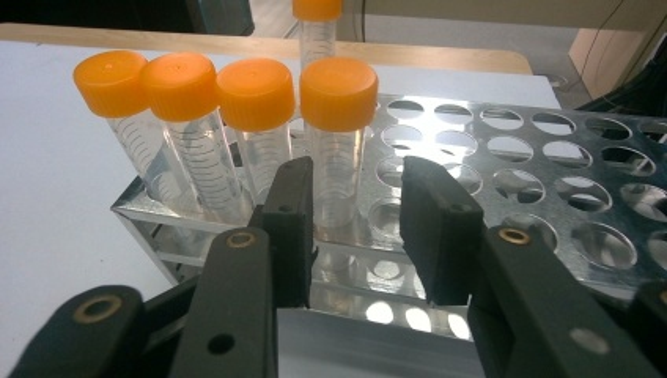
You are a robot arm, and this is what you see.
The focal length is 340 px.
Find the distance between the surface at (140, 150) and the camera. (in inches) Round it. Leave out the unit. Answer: 5
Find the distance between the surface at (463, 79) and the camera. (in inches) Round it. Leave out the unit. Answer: 13
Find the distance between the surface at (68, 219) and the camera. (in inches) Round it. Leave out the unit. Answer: 9
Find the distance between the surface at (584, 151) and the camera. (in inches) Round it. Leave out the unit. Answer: 6
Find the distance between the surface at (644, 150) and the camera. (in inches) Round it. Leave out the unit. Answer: 6
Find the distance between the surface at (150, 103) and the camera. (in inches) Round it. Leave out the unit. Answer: 4
